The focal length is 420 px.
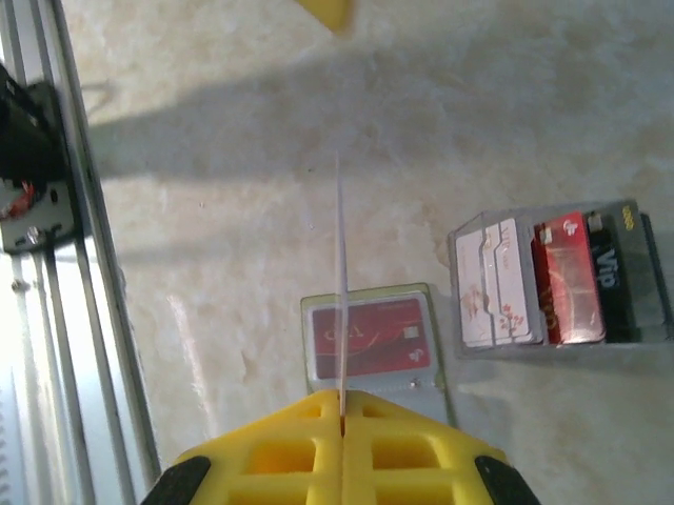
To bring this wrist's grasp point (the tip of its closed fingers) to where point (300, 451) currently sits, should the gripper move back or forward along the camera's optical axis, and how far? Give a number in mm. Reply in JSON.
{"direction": "back", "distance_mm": 22}

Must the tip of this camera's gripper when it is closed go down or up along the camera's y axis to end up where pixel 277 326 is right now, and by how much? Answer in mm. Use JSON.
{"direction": "down", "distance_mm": 22}

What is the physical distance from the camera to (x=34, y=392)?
0.339 meters

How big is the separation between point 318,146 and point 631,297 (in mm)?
279

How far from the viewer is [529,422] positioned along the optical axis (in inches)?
11.90

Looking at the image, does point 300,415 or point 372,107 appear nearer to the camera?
point 300,415

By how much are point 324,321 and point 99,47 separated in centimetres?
41.1

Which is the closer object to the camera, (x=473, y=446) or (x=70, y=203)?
(x=473, y=446)

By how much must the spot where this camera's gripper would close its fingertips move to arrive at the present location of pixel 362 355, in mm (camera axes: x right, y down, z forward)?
(19, 40, 223)

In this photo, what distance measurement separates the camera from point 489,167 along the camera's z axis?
374 millimetres

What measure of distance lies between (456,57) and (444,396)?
329mm

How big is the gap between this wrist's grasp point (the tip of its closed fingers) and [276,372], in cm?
24.8

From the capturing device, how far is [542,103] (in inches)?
15.43

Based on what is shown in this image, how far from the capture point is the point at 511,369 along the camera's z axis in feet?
1.034

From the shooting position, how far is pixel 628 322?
10.34 inches

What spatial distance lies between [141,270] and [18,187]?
15.6 centimetres

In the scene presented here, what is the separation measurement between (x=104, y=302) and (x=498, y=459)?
0.376m

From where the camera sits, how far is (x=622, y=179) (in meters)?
0.359

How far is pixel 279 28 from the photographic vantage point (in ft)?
1.484

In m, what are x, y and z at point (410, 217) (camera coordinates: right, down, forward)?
(0.064, -0.035, 0.365)

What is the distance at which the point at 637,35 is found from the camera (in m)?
0.409

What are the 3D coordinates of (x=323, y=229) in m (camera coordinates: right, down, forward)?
(-0.012, -0.024, 0.367)

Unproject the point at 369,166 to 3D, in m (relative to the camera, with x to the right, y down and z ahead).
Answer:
(0.030, -0.084, 0.385)

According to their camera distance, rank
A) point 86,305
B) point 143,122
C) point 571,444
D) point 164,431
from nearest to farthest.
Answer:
point 571,444 → point 164,431 → point 86,305 → point 143,122

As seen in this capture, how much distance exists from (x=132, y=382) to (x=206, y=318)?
0.256 feet

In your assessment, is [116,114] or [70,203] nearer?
[70,203]

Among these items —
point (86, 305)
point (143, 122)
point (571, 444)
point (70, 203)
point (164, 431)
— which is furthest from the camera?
point (143, 122)
